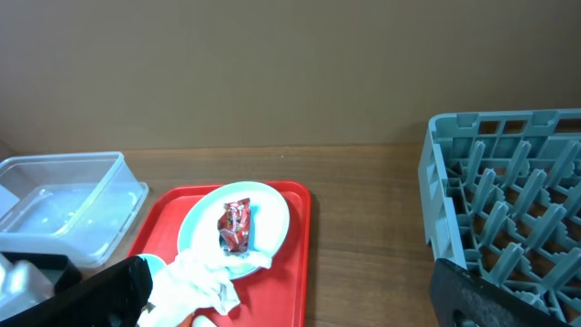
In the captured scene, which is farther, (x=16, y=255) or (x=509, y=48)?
(x=16, y=255)

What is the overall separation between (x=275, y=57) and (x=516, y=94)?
1.242ft

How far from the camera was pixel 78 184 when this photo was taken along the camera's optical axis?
2.072ft

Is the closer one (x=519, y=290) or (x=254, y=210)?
(x=519, y=290)

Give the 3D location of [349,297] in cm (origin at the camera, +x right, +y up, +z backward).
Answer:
(7.6, -17.3, -38.3)

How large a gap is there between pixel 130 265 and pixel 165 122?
1.998 feet

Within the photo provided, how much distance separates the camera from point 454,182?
1.516 feet

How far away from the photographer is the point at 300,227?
1.533 ft

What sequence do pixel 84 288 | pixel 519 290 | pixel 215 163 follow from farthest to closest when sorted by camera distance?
1. pixel 215 163
2. pixel 519 290
3. pixel 84 288

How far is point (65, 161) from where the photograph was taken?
1.904 feet

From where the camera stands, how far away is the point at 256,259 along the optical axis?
0.404 meters

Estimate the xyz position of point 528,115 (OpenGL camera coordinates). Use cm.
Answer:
(33.4, 6.7, -41.6)

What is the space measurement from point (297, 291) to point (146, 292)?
1.087 ft

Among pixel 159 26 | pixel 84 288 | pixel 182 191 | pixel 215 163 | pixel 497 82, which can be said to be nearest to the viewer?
pixel 84 288

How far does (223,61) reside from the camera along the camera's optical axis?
0.507 metres

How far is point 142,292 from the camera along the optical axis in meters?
0.091

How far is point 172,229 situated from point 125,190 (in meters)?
0.127

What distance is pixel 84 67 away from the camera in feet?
1.864

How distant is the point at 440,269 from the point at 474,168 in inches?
15.84

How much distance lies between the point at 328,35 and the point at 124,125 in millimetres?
500

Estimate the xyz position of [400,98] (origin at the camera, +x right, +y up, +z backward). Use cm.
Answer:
(18.2, 10.8, -49.5)

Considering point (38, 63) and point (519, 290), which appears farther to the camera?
point (38, 63)

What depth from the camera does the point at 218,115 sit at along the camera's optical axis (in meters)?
0.597
